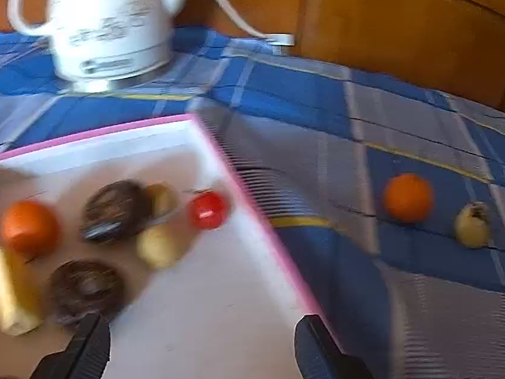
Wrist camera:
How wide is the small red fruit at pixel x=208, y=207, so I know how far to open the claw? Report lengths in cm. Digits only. 2.6
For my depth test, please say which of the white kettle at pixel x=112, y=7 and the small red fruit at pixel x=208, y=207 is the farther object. white kettle
